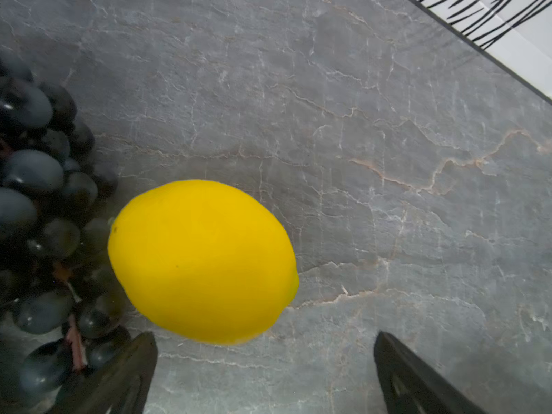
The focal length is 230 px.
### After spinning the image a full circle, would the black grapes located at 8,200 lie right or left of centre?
left

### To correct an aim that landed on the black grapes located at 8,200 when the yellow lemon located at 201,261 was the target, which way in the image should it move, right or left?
right

